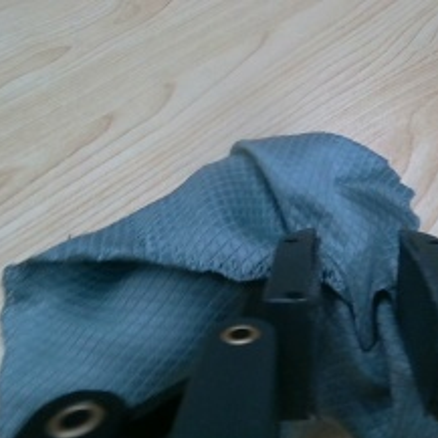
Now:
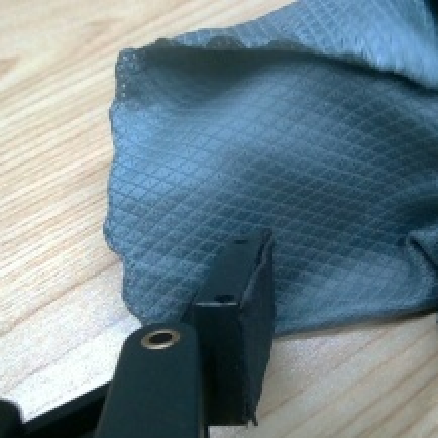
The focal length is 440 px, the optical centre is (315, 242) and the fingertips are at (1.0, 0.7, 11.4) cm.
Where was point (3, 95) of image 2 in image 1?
out of view
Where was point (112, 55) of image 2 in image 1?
[15, 208]
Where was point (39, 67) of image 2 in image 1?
out of view
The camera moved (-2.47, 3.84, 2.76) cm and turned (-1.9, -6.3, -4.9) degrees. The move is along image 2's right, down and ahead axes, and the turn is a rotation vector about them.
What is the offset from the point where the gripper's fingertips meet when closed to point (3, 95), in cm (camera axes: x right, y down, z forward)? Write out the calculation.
Same point in image 1: out of view, so can't triangulate
Estimated depth ~ 14.6 cm
Right of the camera = (x - centre x) * depth / focal length = (3 - 315) * 14.6 / 440 = -10.4 cm
Down from the camera = (y - centre y) * depth / focal length = (95 - 242) * 14.6 / 440 = -4.9 cm
From the fingertips = (right, down, depth) - fingertips = (-10.4, -4.9, 14.6) - (1.0, 0.7, 11.4) = (-11.4, -5.6, 3.2) cm
Between the fingers? no
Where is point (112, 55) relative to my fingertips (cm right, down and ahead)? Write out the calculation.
Same point in image 1: (15, 208)
Lens distortion: small
With the camera's turn undone = (15, 208) rotated by (1.9, 6.3, 4.9) degrees = (84, 174)
Shift in y = 174 - 55 = 119 px
Pixels from centre = 174 - 242 = -68 px
Depth = (focal length * move down - pixels from centre * move ahead) / shift = (440 * 3.84 - (-68) * 2.76) / 119 = (1689.6 - (-187.68)) / 119 = 1877.28 / 119 = 15.8 cm
Right of the camera = (x - centre x) * depth / focal length = (112 - 315) * 15.8 / 440 = -7.3 cm
Down from the camera = (y - centre y) * depth / focal length = (55 - 242) * 15.8 / 440 = -6.7 cm
From the fingertips = (right, down, depth) - fingertips = (-7.3, -6.7, 15.8) - (1.0, 0.7, 11.4) = (-8.3, -7.4, 4.4) cm
Between the fingers? no
